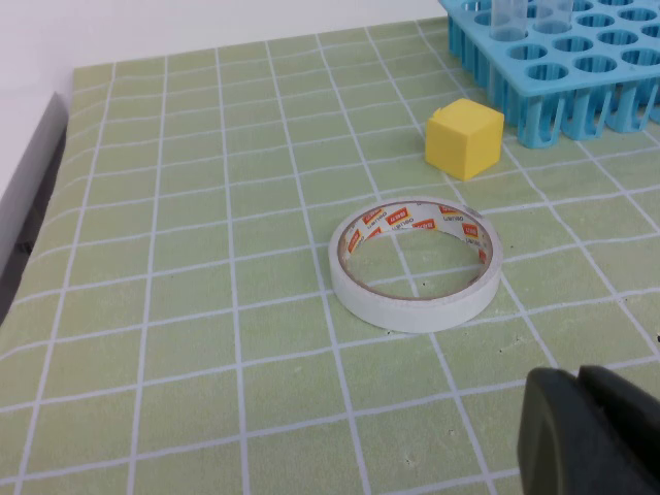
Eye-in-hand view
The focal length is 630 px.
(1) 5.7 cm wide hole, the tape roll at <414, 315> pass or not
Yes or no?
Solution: no
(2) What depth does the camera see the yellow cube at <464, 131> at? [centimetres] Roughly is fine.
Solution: Somewhere near 40 cm.
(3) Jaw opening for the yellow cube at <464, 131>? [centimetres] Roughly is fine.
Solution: My estimate is 5 cm.
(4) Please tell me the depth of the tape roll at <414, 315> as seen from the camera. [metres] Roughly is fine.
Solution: Roughly 0.31 m from the viewpoint.
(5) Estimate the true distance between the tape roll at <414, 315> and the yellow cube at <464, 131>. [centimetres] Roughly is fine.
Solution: That's roughly 15 cm.
